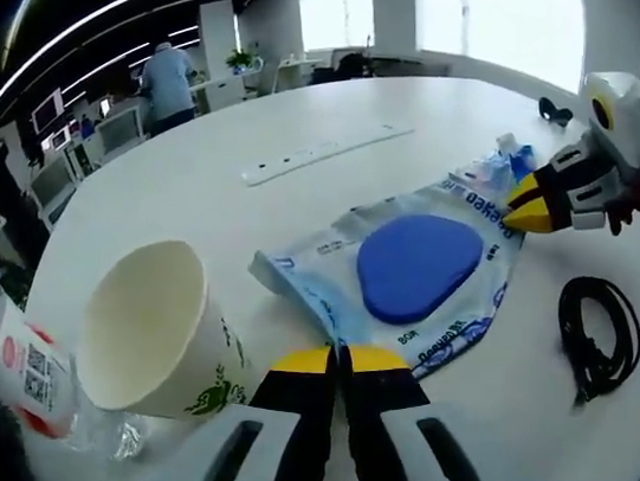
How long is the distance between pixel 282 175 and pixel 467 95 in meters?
0.833

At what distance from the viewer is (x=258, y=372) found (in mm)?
129

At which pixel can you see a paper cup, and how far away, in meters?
(153,327), 0.095 meters

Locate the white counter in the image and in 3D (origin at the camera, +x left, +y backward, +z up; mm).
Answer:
(282, 203), at (38, -248, 37)

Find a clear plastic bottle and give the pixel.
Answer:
[28, 369]

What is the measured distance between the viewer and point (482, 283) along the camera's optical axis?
14.4 centimetres

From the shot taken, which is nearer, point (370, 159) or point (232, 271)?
point (232, 271)

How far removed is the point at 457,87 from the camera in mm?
812

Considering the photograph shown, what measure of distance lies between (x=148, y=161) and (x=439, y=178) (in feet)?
1.809

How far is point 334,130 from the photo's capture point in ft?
1.284

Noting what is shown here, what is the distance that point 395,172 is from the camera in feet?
0.903

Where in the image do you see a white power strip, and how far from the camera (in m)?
(323, 152), 0.330 m

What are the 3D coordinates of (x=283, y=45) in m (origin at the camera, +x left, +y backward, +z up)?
(0.762, -3.795, 3.805)

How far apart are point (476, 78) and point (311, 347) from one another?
2606mm

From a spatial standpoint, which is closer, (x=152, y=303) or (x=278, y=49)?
(x=152, y=303)

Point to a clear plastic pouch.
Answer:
[335,265]

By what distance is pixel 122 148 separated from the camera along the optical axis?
1.610 meters

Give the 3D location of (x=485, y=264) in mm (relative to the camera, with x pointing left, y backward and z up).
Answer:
(-121, -155, -18)

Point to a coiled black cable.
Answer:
(600, 333)

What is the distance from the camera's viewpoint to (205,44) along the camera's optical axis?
11.849 feet

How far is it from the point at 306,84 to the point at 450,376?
3165 millimetres

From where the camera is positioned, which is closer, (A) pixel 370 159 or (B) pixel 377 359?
(B) pixel 377 359

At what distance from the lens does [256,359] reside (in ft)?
0.443
